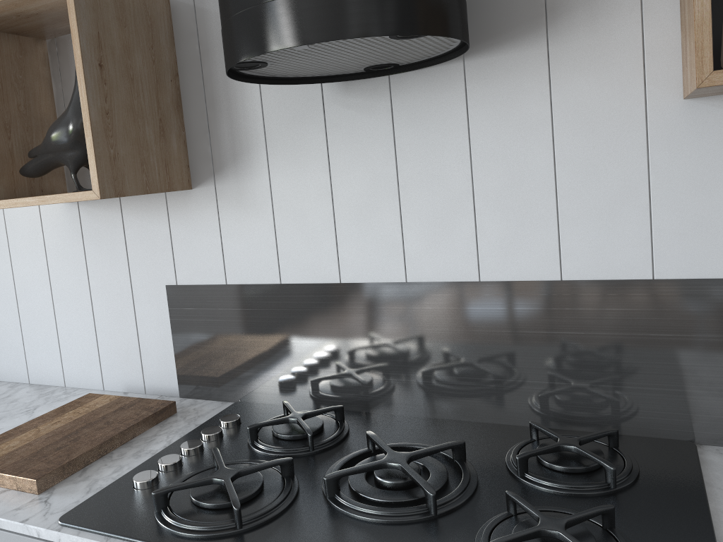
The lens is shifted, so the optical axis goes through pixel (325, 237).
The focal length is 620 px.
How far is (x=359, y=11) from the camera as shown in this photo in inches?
34.1

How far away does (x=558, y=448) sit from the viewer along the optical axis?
3.46 feet

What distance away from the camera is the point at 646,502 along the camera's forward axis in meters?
0.94

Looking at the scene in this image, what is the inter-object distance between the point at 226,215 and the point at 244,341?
309 mm

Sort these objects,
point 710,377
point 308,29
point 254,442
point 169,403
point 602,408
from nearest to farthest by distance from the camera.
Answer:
1. point 308,29
2. point 710,377
3. point 602,408
4. point 254,442
5. point 169,403

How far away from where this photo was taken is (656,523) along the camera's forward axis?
88 centimetres

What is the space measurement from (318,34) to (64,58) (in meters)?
1.04

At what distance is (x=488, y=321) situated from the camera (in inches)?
48.8

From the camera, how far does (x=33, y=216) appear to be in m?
1.78

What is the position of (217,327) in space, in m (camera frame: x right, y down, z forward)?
(-0.26, 0.22, 1.54)

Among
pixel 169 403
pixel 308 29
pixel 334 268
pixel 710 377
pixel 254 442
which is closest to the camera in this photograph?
pixel 308 29

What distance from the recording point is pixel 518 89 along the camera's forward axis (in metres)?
1.16

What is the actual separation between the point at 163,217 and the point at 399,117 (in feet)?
2.18

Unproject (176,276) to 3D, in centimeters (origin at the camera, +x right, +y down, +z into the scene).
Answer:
(-38, 10, 158)

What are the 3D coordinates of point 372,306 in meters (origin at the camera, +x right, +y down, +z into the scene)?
(0.10, 0.15, 1.35)

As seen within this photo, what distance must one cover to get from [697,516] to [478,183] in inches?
25.4

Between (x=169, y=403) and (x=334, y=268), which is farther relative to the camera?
(x=169, y=403)

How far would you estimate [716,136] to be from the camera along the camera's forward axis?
103 centimetres

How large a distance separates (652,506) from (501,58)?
2.58 feet

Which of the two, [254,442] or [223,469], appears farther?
[254,442]

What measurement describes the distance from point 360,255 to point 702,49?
0.73m

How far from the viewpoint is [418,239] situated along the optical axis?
128 cm

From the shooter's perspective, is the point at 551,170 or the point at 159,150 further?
the point at 159,150
